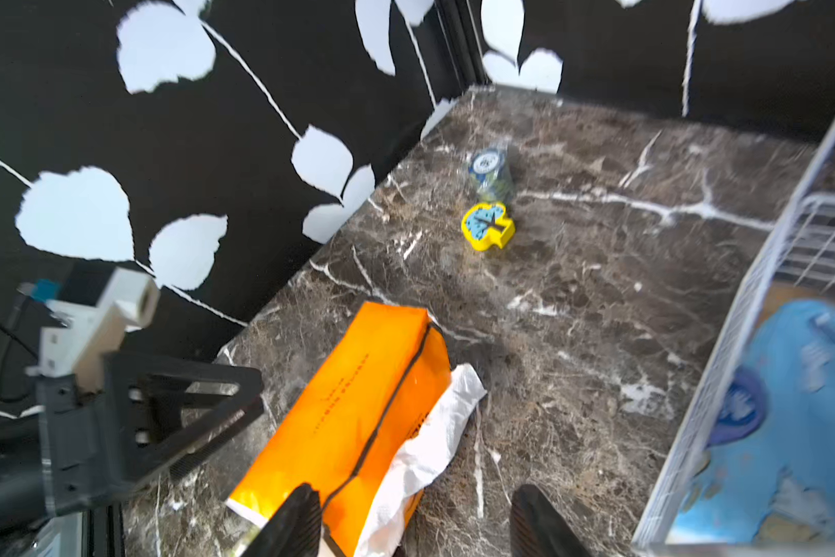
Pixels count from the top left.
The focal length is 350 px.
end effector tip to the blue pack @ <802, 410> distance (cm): 20.2
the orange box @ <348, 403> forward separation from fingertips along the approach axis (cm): 10.4
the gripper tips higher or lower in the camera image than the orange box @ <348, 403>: lower
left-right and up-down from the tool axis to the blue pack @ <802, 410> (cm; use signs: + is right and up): [18.9, -3.1]
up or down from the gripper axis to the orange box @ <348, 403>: down
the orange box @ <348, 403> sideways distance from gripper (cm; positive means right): -4.0
